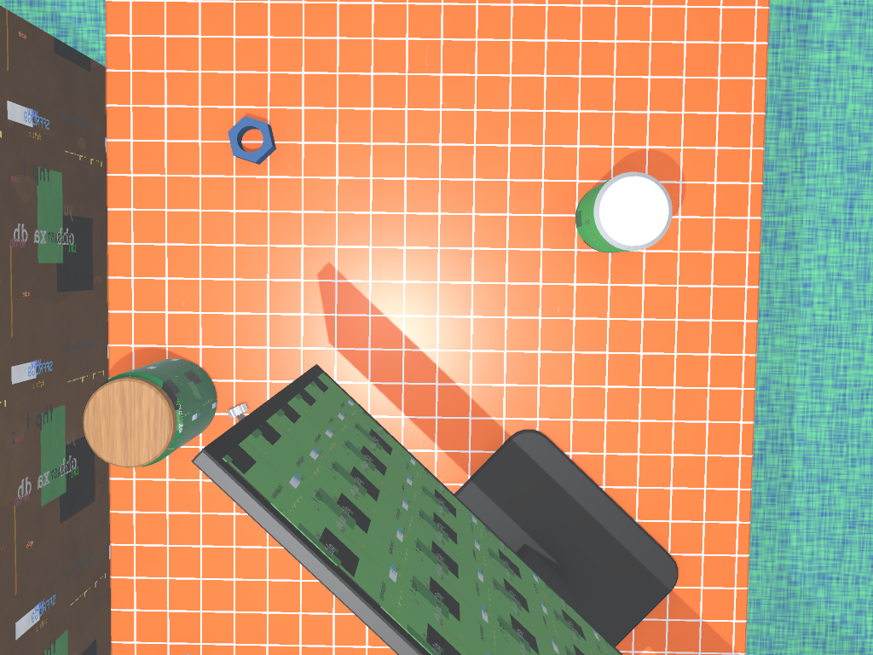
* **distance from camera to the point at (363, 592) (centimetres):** 42
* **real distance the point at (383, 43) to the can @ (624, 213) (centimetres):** 30
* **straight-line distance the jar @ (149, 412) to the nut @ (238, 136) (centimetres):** 28
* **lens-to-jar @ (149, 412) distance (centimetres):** 77
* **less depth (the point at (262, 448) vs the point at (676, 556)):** point at (262, 448)
